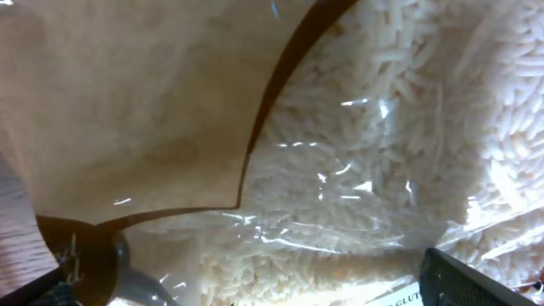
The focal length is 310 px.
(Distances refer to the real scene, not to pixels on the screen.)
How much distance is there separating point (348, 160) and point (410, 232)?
0.031 metres

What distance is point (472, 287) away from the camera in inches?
2.86

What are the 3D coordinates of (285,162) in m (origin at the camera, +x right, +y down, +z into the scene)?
(0.003, 0.002, 0.081)

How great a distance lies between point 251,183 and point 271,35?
0.121 ft

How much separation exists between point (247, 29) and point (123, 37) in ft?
0.090

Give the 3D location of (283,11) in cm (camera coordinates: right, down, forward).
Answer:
(0.2, -3.1, 6.7)

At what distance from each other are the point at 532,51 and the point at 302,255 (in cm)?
7.8

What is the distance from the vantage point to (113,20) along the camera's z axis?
0.066 m

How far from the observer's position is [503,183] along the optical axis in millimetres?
89

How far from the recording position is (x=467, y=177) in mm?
87

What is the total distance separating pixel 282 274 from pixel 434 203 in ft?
0.158

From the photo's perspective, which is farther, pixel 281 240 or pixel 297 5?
pixel 281 240

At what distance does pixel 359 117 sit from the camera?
0.078 meters

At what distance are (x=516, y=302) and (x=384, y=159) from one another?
0.039m

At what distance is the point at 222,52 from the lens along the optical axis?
2.76 inches

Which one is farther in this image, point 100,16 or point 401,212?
point 401,212

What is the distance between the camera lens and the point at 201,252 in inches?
3.42

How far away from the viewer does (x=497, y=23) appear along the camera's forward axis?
72 millimetres

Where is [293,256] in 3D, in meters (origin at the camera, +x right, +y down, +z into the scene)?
(0.006, 0.031, 0.093)

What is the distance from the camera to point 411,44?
0.072 meters
